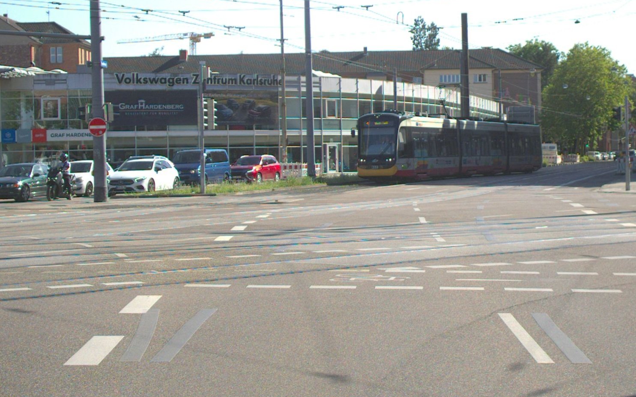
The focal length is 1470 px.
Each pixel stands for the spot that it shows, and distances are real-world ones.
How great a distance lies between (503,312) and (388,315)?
1155 millimetres

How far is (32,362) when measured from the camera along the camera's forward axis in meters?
11.0

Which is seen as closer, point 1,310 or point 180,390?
point 180,390

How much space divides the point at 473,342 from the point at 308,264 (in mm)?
7414

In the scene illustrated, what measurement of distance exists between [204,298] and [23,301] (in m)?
1.83

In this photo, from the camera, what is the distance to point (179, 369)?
10683mm

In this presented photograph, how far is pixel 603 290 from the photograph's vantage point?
634 inches

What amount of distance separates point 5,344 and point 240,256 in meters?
9.31

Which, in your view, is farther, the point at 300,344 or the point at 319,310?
the point at 319,310

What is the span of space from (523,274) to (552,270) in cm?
73

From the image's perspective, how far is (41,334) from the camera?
12.4m

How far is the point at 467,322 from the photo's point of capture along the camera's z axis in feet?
43.7

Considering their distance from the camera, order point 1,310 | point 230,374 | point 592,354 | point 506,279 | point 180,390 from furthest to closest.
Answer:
point 506,279, point 1,310, point 592,354, point 230,374, point 180,390

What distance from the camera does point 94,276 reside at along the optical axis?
58.5ft

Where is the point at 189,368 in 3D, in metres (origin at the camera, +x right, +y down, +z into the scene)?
(-0.93, 1.23, 10.68)

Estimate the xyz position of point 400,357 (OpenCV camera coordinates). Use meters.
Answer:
(0.63, 1.21, 11.29)

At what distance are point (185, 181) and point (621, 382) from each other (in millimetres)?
48925

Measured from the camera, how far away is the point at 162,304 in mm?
14620

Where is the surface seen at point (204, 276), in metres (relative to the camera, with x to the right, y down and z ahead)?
(-1.36, 0.92, 17.57)

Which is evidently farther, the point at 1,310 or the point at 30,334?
the point at 1,310

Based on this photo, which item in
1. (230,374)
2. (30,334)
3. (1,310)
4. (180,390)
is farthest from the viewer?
(1,310)

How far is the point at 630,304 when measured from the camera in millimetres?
14777

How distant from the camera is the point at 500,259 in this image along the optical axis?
19.6 m
